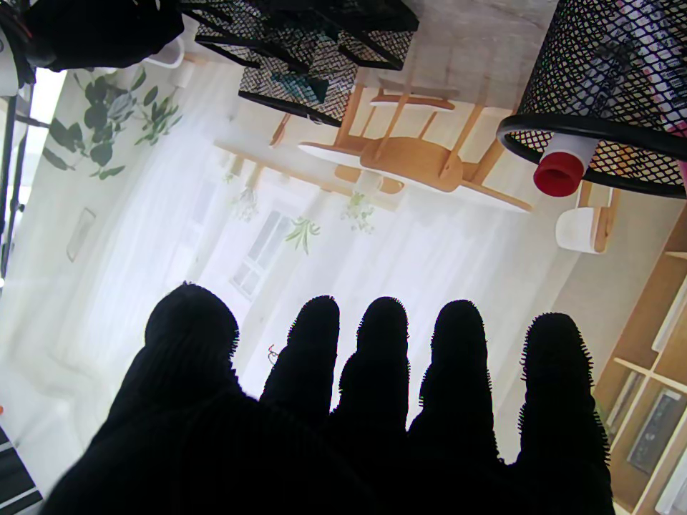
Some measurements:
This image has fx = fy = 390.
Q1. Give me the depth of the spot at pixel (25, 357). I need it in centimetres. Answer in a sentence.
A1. The estimated depth of the spot at pixel (25, 357) from the camera is 110.1 cm.

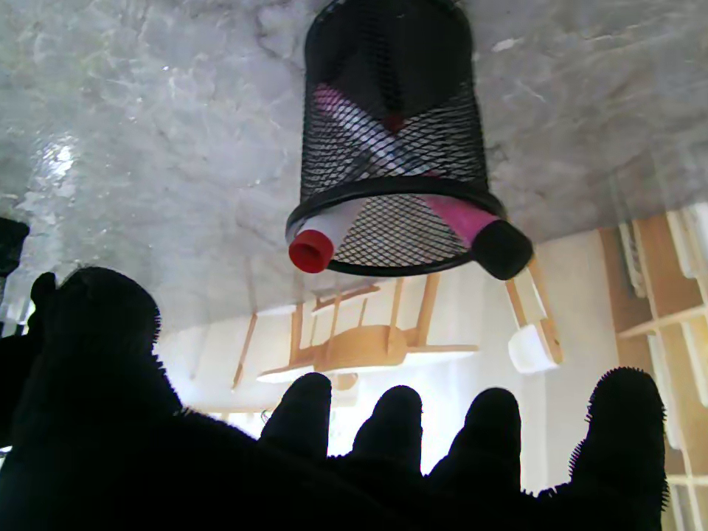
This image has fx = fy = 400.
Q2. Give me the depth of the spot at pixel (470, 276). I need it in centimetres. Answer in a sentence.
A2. The estimated depth of the spot at pixel (470, 276) from the camera is 47.3 cm.

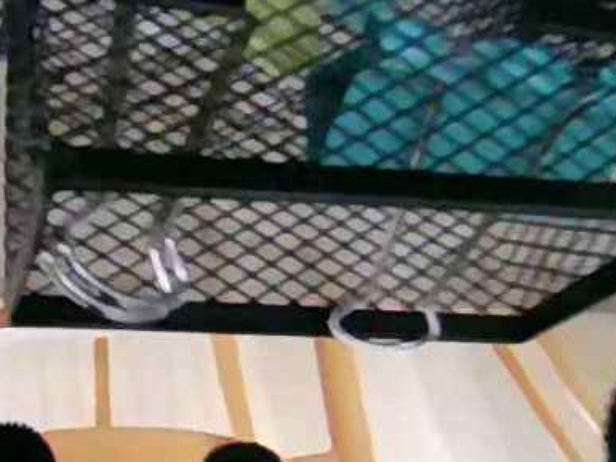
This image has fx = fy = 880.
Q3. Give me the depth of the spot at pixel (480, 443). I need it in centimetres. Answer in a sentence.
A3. The estimated depth of the spot at pixel (480, 443) from the camera is 40.1 cm.

